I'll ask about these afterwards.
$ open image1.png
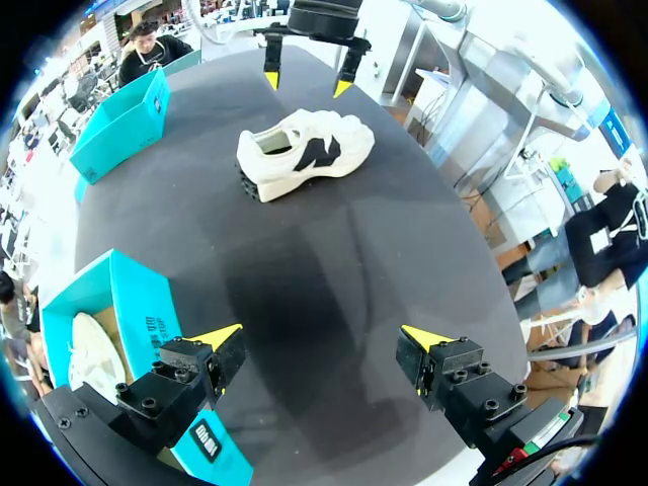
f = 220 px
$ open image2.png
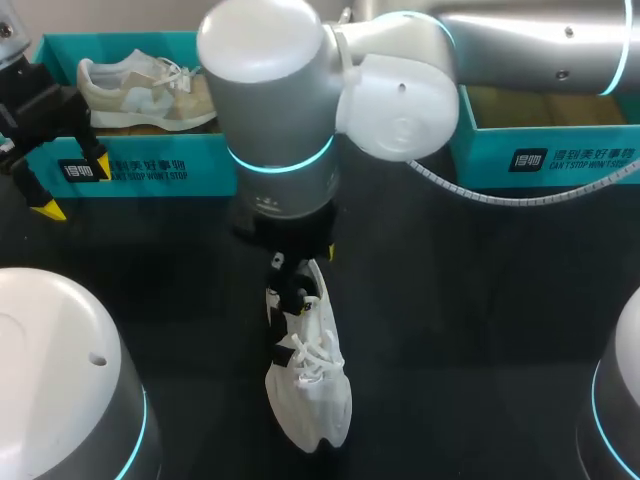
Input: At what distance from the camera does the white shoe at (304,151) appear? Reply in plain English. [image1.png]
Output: Looking through the camera, the white shoe at (304,151) is about 0.317m away.
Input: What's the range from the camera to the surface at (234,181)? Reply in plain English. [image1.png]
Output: The surface at (234,181) lies at roughly 0.379m from the camera.
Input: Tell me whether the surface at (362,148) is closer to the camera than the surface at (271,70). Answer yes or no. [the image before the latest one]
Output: no
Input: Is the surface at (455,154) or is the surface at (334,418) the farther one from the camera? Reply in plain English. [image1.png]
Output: From the camera's viewpoint, the farther of the surface at (455,154) and the surface at (334,418) is the surface at (455,154).
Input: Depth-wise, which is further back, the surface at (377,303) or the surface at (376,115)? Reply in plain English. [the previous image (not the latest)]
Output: Comparing the surface at (376,115) and the surface at (377,303), the more distant object is the surface at (376,115).
